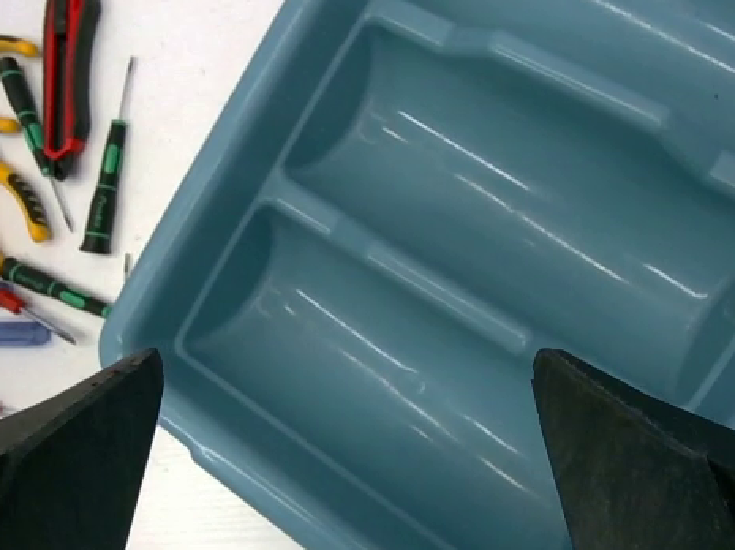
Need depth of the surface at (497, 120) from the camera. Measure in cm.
35.0
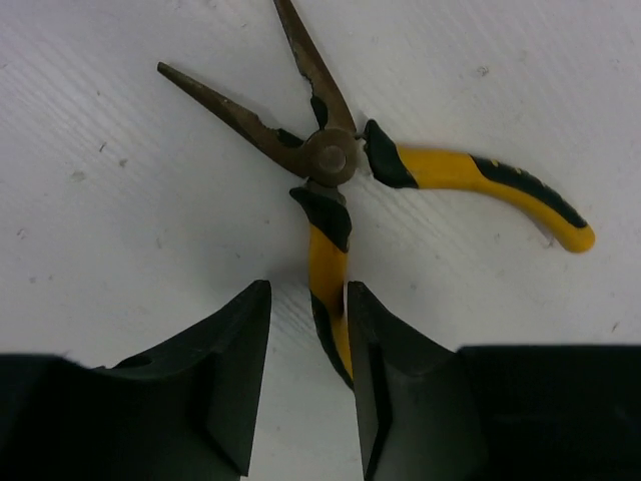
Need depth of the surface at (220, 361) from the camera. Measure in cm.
7.6
